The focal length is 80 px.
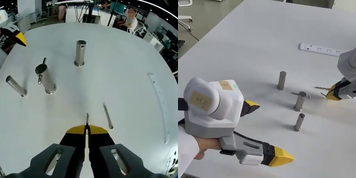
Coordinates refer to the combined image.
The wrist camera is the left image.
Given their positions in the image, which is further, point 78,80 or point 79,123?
point 78,80

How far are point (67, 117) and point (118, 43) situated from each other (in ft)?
1.177

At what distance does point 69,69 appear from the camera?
18.2 cm

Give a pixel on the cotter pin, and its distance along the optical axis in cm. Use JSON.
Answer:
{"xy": [87, 119], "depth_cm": 13.9}

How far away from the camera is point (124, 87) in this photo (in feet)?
0.622

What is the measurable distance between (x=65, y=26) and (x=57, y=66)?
0.313m

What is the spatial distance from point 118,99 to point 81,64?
0.400ft

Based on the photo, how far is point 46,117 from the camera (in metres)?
0.125

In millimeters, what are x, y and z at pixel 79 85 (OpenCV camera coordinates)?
(-19, -8, 169)

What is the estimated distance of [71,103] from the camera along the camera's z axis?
148 millimetres

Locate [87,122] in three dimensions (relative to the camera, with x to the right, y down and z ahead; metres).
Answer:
(-0.002, 0.061, 0.134)

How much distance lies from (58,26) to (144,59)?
483 millimetres

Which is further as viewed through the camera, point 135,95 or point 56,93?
point 135,95

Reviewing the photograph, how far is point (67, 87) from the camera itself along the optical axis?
0.161 m

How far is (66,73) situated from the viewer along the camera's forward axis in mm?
176

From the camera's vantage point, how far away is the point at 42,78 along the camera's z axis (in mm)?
102

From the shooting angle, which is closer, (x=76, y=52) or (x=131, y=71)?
(x=76, y=52)

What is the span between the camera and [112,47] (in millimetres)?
270
